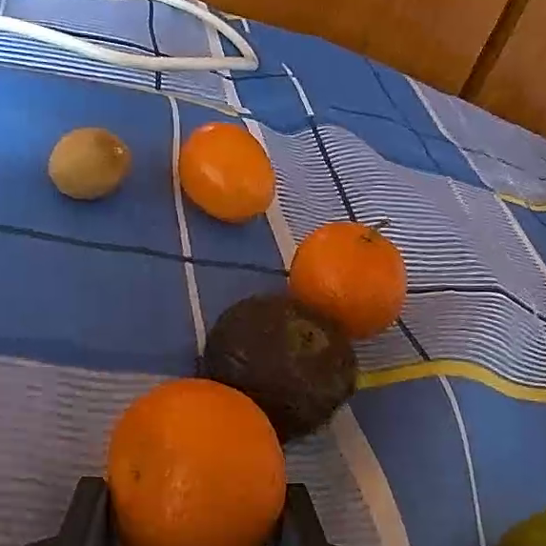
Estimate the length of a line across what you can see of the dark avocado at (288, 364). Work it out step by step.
Actual span: about 3.9 cm
Edges: (225, 309), (337, 407)
Span in the image = sqrt((337 - 225)^2 + (407 - 309)^2) = 149 px
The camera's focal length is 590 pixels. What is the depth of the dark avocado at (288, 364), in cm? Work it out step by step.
Distance = focal length * actual span / span in the image = 590 * 3.9 / 149 = 15.4 cm
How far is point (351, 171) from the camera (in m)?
0.262
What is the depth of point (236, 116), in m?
0.266
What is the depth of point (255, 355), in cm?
14.3
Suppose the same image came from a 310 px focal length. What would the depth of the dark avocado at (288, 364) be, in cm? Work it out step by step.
Distance = focal length * actual span / span in the image = 310 * 3.9 / 149 = 8.1 cm
